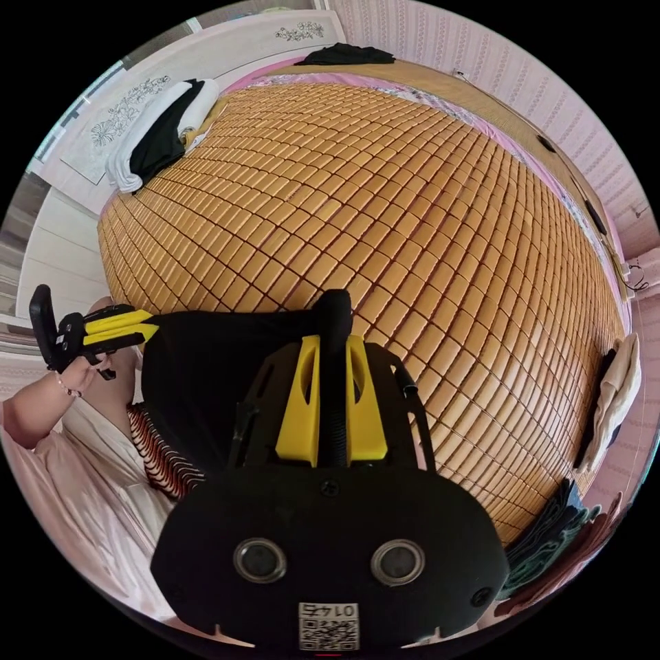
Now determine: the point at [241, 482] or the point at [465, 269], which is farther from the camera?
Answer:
point at [465, 269]
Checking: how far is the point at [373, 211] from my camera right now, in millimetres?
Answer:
217
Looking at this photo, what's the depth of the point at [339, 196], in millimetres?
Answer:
221
